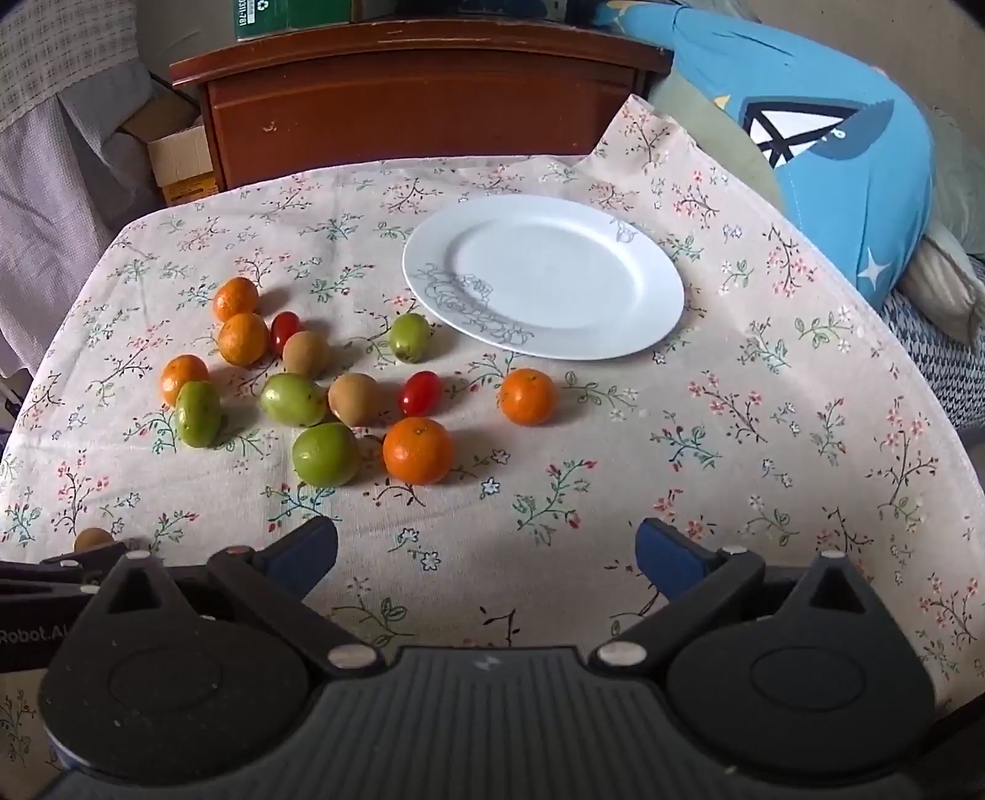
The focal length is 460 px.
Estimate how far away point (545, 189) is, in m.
0.419
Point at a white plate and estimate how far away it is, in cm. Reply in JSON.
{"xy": [528, 273], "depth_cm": 32.5}
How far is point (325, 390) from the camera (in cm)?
23.2
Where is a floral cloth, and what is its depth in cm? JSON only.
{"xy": [781, 426], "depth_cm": 25.5}
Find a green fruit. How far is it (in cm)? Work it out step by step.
Pixel: (326, 451)
Opposite edges: (319, 424), (331, 486)
Apparent span = sqrt((331 - 319)**2 + (486 - 424)**2) = 63 px
Actual span ~ 2.9 cm
Distance = focal length * actual span / apparent span = 460 * 2.9 / 63 = 21.2 cm
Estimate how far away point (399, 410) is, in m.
0.245
